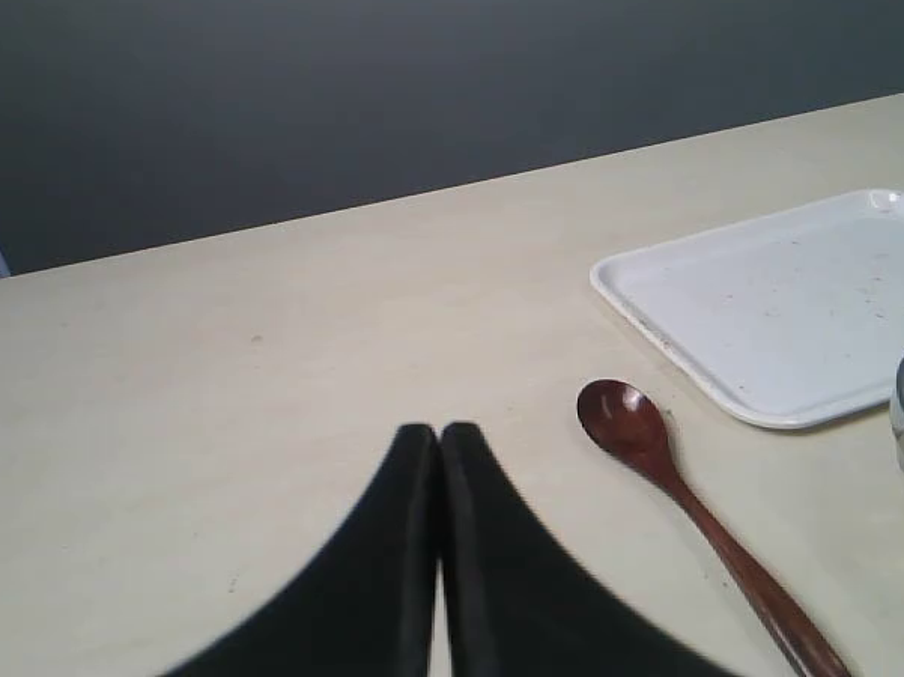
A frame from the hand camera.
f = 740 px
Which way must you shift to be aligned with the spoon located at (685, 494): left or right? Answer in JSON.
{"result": "right"}
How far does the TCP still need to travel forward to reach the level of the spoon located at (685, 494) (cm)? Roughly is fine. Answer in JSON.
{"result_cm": 19}
